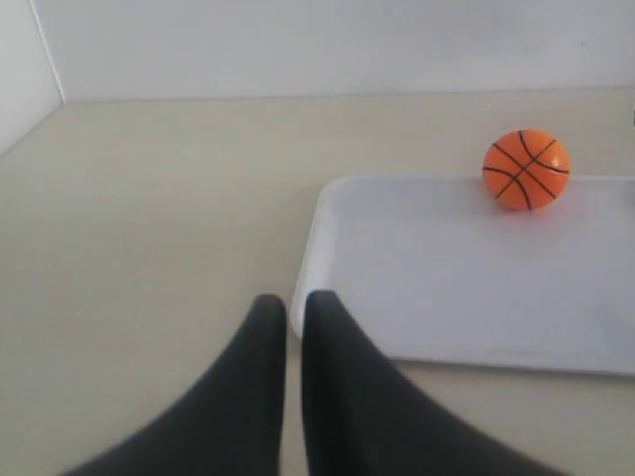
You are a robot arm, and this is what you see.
Q1. Were the ball dragged directly away from the gripper, would it drift left or right in this view?
A1. right

Q2. If a crop mistakenly cut the ball out of the photo, which half was removed, left or right?
A2. right

